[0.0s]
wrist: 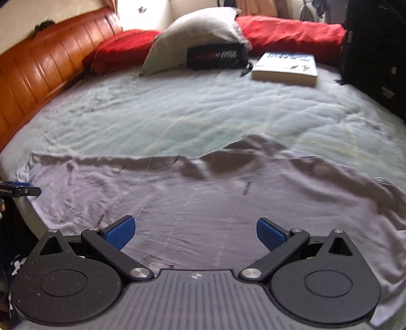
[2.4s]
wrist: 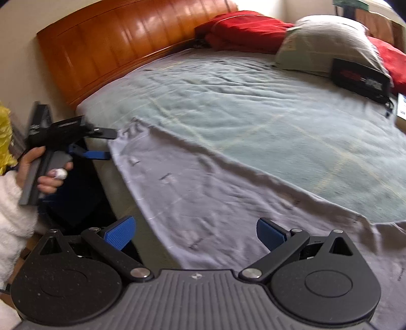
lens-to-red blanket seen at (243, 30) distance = 28.1in
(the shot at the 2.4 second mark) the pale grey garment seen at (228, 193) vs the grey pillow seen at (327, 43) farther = the grey pillow
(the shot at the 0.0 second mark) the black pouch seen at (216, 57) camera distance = 21.3in
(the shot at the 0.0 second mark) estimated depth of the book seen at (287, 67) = 17.0in
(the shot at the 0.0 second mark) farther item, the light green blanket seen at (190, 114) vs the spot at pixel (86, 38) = the spot at pixel (86, 38)
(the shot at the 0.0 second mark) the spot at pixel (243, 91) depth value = 15.8in
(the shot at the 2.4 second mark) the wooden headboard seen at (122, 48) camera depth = 34.7in
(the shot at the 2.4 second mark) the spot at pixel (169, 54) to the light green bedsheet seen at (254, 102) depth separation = 26.1in
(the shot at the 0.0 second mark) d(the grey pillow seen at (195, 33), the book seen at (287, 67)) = 14.7in
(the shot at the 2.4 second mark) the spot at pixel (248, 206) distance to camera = 8.8in
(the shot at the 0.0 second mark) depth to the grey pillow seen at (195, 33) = 22.4in
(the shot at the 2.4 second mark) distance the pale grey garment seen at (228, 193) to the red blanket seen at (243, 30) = 35.2in
